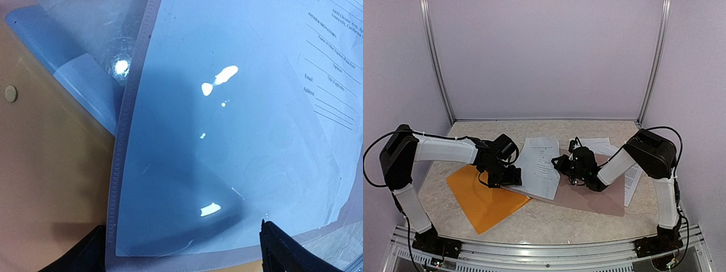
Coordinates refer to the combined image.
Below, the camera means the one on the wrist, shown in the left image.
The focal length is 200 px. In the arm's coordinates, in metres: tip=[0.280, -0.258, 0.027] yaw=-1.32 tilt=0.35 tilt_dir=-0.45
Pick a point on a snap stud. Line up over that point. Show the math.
Snap stud: pixel (10, 93)
Going straight down, the gripper lands at: (180, 225)
Offset right in the image ≈ -0.079 m
Offset up in the image ≈ 0.076 m
Image right, in the arm's axes = (cos(yaw), sin(yaw)) = (cos(-1.32), sin(-1.32)) = (0.248, -0.969)
Image up, in the arm's axes = (-sin(yaw), cos(yaw)) = (0.969, 0.248)
Move = offset right · image right + offset up · image up = -0.079 · (0.248, -0.969) + 0.076 · (0.969, 0.248) = (0.054, 0.095) m
New position = tip + move = (0.280, -0.258) + (0.054, 0.095) = (0.334, -0.163) m
Distance to move = √(0.054² + 0.095²) = 0.109 m
Lined up before moving (within 0.02 m)? 0.109 ≥ 0.02, so no
